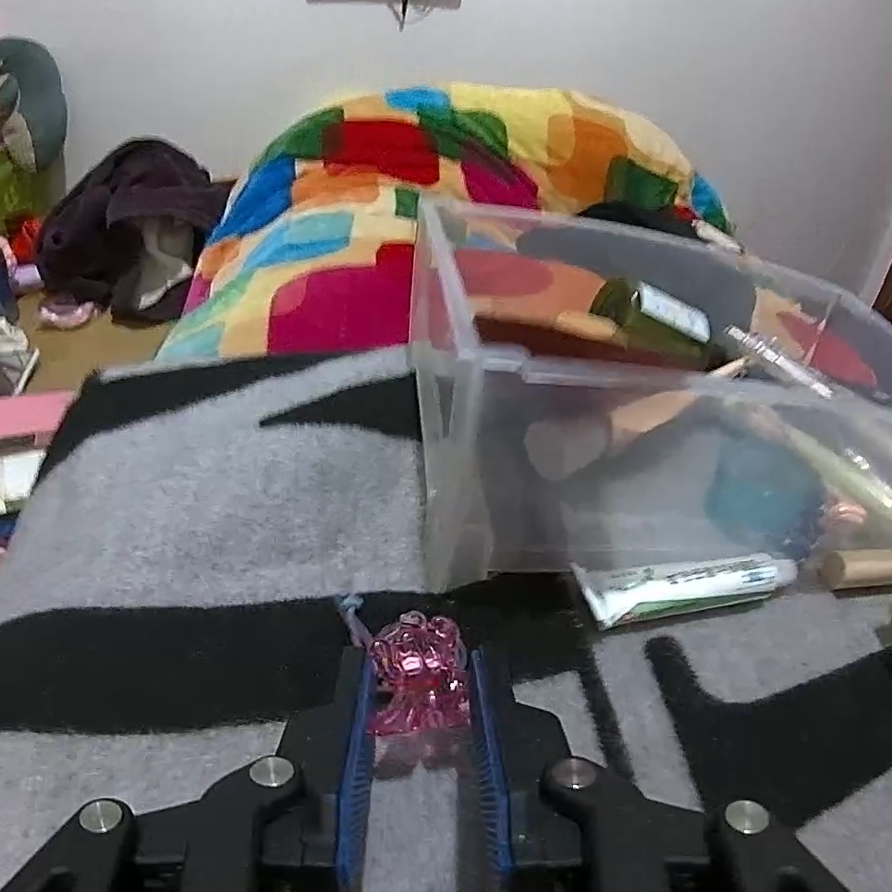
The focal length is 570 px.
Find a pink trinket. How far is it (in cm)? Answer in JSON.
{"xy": [419, 689], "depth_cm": 11.4}
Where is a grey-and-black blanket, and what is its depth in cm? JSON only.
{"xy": [204, 518], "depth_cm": 17.2}
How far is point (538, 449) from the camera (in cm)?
13.1
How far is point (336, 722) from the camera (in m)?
0.093
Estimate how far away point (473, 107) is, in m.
0.696
